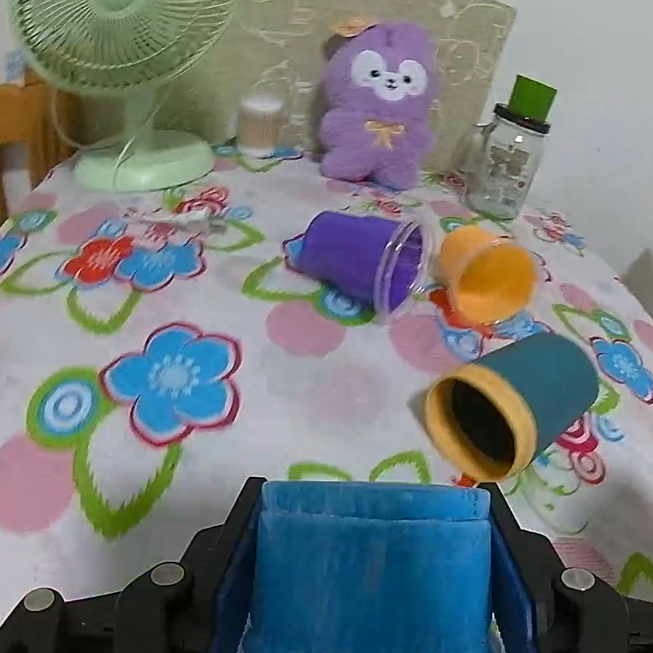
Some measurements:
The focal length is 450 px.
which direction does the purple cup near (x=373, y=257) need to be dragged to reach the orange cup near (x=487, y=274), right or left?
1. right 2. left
1
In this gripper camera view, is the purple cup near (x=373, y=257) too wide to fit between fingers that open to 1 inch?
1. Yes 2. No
1
